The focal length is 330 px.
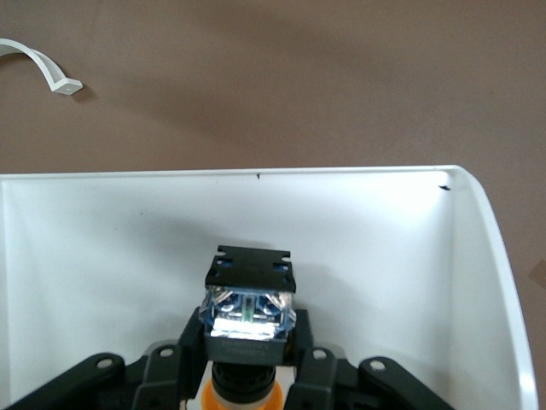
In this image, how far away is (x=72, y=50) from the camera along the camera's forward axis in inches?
15.82

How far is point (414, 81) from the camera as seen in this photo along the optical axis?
35.1 cm

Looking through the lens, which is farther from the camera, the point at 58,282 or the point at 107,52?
the point at 107,52

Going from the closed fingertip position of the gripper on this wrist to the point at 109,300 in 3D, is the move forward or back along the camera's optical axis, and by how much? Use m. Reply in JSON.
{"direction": "forward", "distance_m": 0.036}

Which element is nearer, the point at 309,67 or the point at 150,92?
the point at 309,67

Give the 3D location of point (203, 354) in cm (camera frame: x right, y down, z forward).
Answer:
(-3.1, 6.3, 14.0)

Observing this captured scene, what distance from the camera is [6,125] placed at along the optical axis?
16.62 inches

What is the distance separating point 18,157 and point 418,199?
484mm

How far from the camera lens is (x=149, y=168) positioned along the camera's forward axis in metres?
0.40

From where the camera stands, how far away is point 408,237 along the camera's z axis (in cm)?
16.7

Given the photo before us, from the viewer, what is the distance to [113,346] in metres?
0.20

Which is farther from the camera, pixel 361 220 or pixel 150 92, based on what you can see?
pixel 150 92

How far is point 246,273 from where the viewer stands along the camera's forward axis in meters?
0.14

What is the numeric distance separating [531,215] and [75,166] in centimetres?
53.0

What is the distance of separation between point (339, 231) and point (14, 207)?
0.616ft

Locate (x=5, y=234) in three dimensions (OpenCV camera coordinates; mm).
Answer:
(-158, 17, 192)

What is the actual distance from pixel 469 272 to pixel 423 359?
58mm

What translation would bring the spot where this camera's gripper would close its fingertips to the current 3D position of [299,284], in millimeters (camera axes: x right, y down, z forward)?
(24, -17, 15)

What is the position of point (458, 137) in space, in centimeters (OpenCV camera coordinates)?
(19.6, -7.4, 34.9)

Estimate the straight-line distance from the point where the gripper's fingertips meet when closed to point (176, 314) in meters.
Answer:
0.06

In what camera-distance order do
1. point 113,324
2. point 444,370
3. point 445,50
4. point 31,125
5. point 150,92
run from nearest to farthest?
point 444,370 → point 113,324 → point 445,50 → point 150,92 → point 31,125

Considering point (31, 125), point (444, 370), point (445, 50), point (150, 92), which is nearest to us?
point (444, 370)

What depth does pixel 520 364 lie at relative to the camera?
0.339ft

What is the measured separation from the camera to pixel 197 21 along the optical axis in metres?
0.38

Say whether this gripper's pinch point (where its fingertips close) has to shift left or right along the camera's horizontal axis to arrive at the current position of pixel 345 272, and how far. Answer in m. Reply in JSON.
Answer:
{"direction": "right", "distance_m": 0.048}

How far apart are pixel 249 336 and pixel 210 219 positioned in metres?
0.06

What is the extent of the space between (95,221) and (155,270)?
45mm
